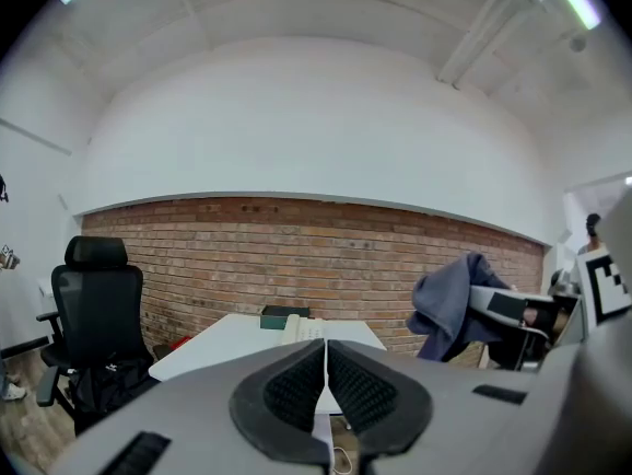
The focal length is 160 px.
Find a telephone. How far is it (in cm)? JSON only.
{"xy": [300, 328], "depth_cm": 67.1}
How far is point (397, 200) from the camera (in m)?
0.819
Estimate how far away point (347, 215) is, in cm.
94.5
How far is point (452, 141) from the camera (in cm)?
82.8
